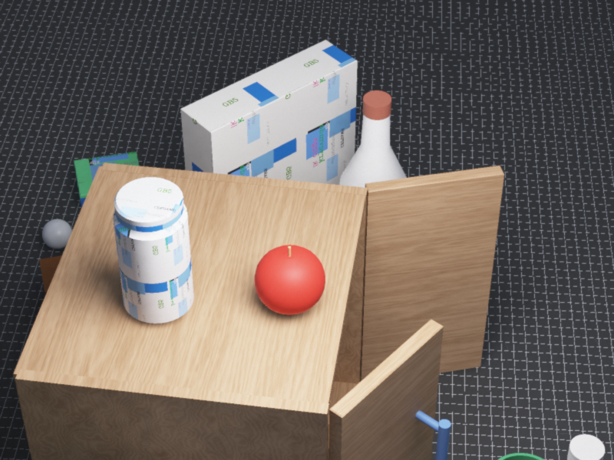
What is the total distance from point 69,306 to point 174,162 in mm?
632

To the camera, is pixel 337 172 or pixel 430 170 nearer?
pixel 337 172

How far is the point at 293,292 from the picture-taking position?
3.903 feet

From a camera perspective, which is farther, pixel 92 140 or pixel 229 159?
pixel 92 140

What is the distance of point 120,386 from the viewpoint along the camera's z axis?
1164 millimetres

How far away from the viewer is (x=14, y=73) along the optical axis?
6.561 feet

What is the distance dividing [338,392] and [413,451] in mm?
240

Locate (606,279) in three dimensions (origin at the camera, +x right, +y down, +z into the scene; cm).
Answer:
(36.7, 6.1, 167.8)

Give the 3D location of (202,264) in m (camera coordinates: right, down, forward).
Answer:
(-0.098, 0.032, 1.277)

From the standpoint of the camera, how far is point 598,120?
1915 millimetres

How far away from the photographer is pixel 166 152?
6.114 ft

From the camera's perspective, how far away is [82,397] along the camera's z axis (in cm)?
117.4

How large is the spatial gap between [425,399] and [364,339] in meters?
0.241

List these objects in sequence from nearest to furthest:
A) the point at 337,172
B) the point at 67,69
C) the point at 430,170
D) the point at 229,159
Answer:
1. the point at 229,159
2. the point at 337,172
3. the point at 430,170
4. the point at 67,69

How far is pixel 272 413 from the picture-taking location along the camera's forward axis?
3.775ft

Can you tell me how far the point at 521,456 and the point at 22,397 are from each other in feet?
1.610

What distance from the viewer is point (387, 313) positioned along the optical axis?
4.846ft
